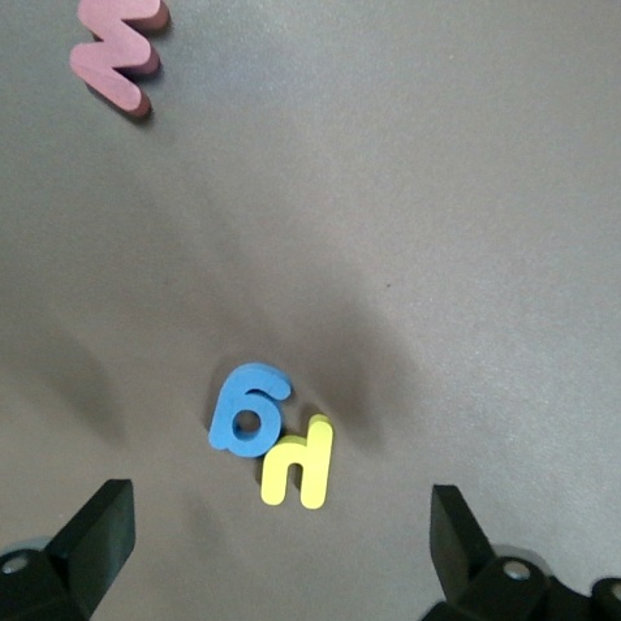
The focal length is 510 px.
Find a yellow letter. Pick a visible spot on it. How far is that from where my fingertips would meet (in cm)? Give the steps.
Where the fingertips would meet: pixel (283, 508), depth ≈ 16.4 cm
Yellow letter: pixel (309, 452), depth ≈ 17.3 cm
Forward = object depth - fingertip depth = 17.3 - 16.4 = 0.9 cm
Right of the fingertips ≈ 0.8 cm
Down from the fingertips ≈ -1.6 cm
Total distance = √(forward² + right² + down²) = √(0.9² + 0.8² + (-1.6)²) = 2.0 cm
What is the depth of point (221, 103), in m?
0.16
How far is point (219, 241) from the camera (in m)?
0.17
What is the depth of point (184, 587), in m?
0.19
